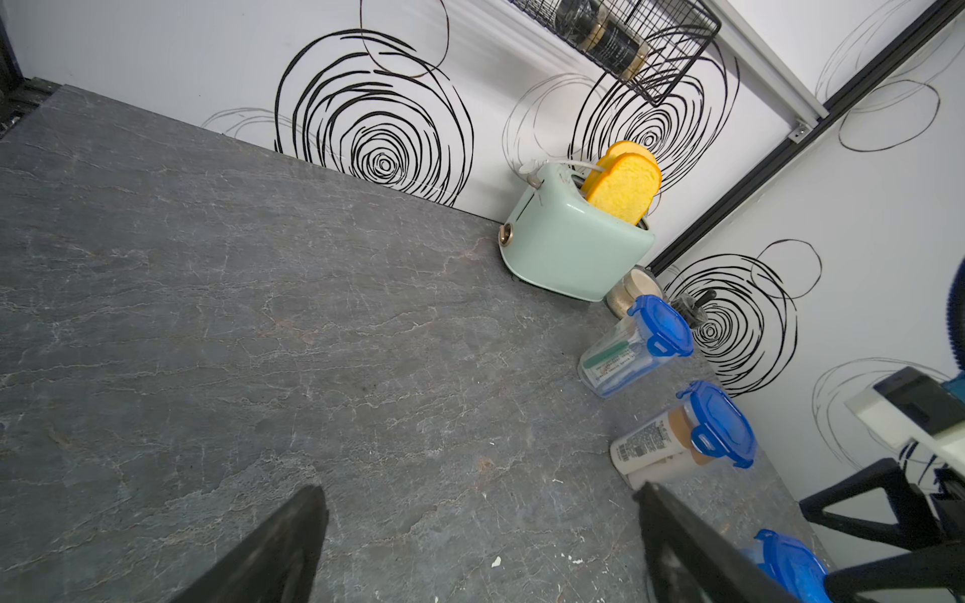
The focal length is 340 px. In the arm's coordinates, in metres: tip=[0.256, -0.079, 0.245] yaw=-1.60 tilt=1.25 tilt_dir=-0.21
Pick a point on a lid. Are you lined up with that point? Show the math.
Lid: at (721, 436)
Where the gripper would land, going straight down: (324, 581)
Gap right in the picture ~ 0.337 m
Gap up in the picture ~ 0.114 m
Picture right, in the arm's axes = (cos(yaw), sin(yaw)) = (cos(-1.60), sin(-1.60)) = (-0.029, -1.000)
Picture up, in the arm's axes = (-sin(yaw), cos(yaw)) = (1.000, -0.029)
Move = gap right * picture right + gap up * picture up = 0.337 * (-0.029, -1.000) + 0.114 * (1.000, -0.029) = (0.104, -0.340) m
Goal = tip + move = (0.256, -0.079) + (0.104, -0.340) = (0.360, -0.419) m
Distance to move = sqrt(0.104**2 + (-0.340)**2) = 0.356 m
Lined up (within 0.02 m)? 0.356 >= 0.02, so no
